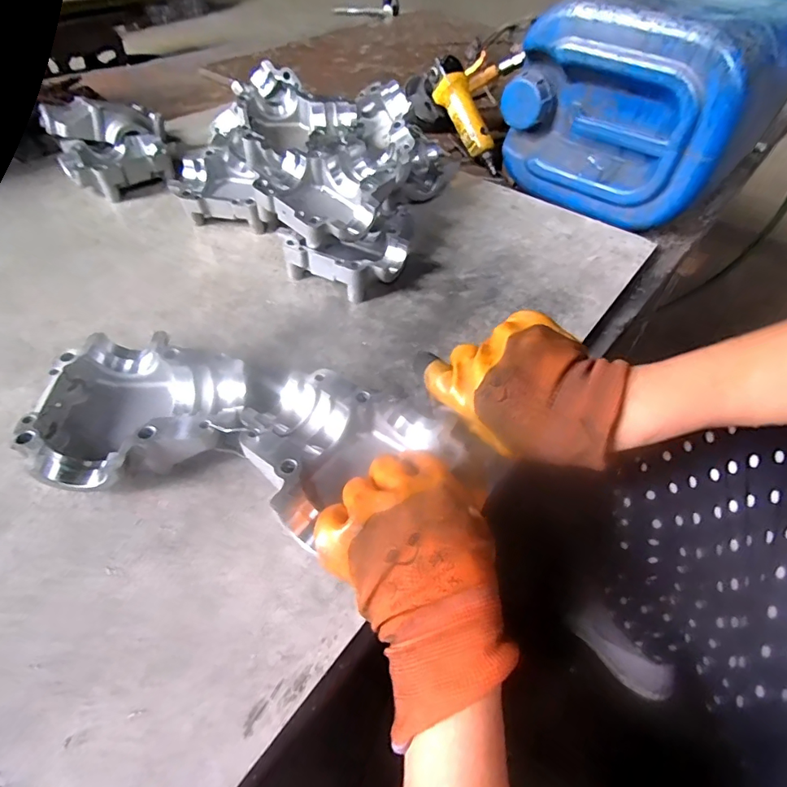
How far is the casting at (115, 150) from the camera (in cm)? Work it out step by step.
Endpoints: (40, 124), (164, 124)
Physical size ≈ 17.6 cm
Size in pixels = 164 − 40 = 124 px
Focal length ≈ 470 px
Depth = focal length × physical size / size in pixels = 470 × 17.6 / 124 = 66.7 cm
